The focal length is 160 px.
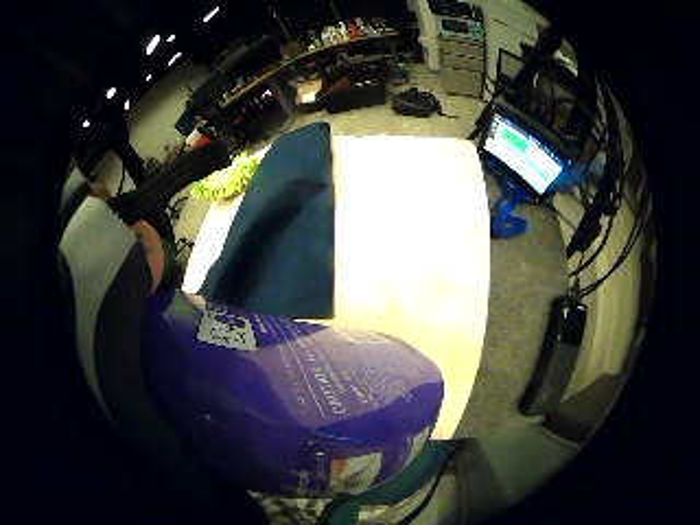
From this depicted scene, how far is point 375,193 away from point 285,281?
0.558 feet

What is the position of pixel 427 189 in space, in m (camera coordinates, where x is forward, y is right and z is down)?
(0.202, 0.097, -0.086)

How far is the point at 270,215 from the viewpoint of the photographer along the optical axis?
206 millimetres

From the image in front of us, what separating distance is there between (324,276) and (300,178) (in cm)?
14.4

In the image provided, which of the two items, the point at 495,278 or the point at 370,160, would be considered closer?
the point at 495,278

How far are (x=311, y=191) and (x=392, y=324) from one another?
0.203m

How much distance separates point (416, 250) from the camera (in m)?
0.184

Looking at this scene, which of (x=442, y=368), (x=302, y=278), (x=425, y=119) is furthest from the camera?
(x=425, y=119)

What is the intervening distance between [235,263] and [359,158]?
0.821ft

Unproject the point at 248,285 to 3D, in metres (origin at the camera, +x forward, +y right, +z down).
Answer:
(0.210, -0.154, 0.047)

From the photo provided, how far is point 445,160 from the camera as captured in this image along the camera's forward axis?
20.6cm

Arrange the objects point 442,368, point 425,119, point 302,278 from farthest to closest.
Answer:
point 425,119
point 302,278
point 442,368

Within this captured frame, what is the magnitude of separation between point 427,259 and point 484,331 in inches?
4.06

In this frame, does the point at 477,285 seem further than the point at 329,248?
No

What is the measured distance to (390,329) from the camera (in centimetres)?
16.5

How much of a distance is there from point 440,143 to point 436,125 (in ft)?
3.854

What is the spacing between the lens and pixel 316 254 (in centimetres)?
20.6

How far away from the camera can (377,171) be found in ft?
0.770

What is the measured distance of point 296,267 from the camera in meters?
0.206

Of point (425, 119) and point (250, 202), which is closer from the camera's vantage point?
point (250, 202)

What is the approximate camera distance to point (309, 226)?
0.218 meters

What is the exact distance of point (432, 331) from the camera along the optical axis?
0.497ft

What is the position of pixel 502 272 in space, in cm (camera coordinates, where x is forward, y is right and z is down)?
(15.3, 17.4, 2.3)
